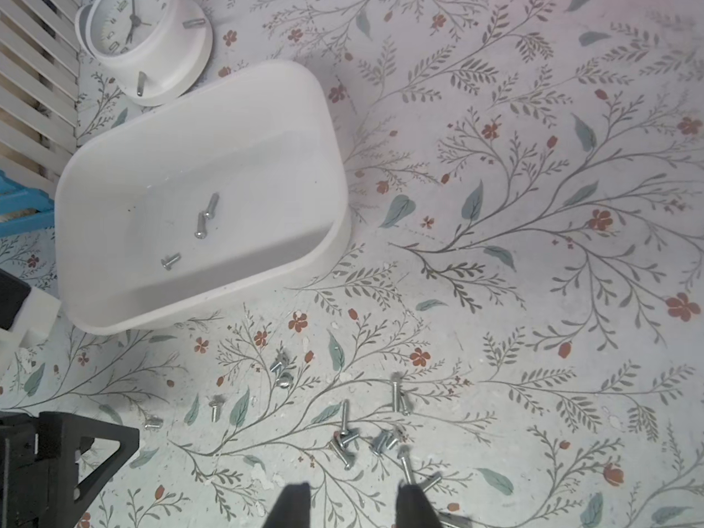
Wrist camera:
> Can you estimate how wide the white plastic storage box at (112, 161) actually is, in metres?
It measures about 0.17 m.
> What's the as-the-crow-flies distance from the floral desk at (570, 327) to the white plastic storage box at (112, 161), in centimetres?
Estimated: 40 cm.
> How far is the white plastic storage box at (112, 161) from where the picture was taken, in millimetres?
That's 332 mm.
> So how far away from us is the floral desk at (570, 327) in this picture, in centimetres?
Around 27 cm.
